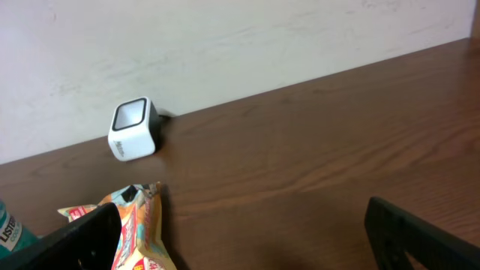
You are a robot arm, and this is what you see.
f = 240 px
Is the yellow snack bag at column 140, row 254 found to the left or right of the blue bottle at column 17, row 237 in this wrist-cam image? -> right
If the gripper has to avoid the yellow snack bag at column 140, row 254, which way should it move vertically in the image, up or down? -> up
